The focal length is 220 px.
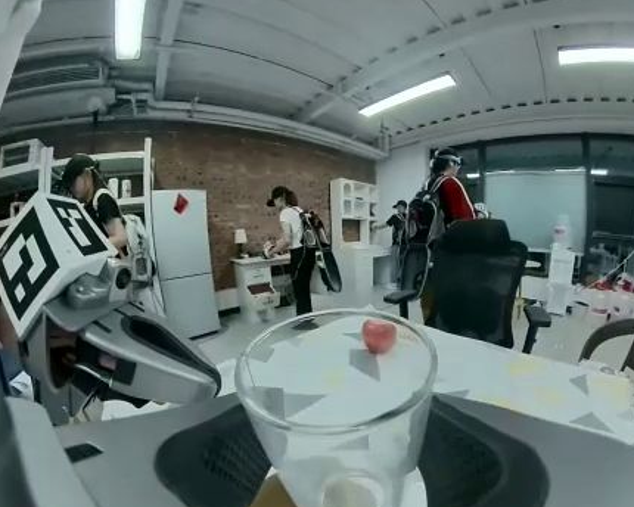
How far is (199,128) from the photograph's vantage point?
275.6 cm

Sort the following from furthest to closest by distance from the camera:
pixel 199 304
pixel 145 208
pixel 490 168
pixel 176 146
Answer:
pixel 490 168, pixel 176 146, pixel 199 304, pixel 145 208

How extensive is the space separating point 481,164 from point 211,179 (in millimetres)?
4075

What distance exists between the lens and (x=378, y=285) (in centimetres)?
382.4

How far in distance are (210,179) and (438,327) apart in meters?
3.094

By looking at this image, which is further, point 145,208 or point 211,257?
point 211,257

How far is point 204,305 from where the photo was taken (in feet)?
7.386

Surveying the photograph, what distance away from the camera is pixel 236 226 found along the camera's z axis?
3.085 meters

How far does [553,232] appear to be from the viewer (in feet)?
7.027

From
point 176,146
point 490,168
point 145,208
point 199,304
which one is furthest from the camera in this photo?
point 490,168

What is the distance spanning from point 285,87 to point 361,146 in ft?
5.512

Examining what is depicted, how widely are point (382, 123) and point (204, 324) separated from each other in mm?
3775

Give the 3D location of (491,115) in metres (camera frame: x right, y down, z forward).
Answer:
(2.490, -2.169, 2.529)

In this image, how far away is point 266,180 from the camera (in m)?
3.313

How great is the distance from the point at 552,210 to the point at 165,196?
473.1 cm

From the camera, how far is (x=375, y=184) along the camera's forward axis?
4.481 m

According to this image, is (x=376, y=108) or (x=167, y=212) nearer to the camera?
(x=167, y=212)

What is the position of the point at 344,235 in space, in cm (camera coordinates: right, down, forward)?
(48.4, -33.7, 401.1)

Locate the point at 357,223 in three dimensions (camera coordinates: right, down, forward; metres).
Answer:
(0.753, -0.579, 4.181)

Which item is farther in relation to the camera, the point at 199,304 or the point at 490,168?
the point at 490,168

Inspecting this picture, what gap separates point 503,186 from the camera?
2.764 m

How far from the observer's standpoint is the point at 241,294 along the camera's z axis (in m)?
2.836

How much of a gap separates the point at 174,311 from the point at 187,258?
549 millimetres
